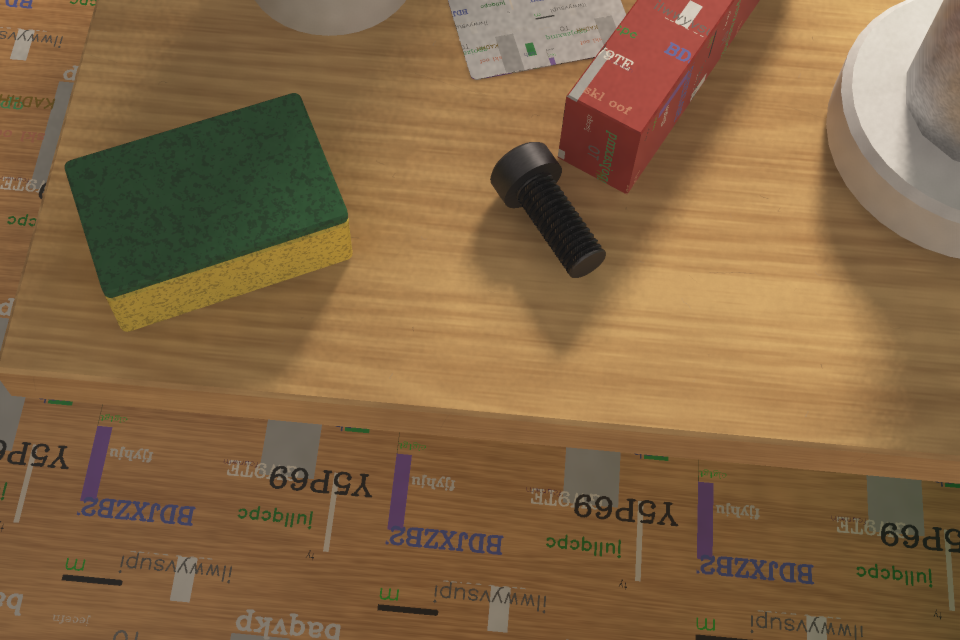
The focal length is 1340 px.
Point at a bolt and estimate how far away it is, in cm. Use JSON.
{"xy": [547, 205], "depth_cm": 60.4}
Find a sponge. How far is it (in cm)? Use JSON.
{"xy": [209, 211], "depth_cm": 57.9}
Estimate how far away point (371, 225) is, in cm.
62.4
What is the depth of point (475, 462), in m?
1.323
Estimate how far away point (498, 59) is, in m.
0.667
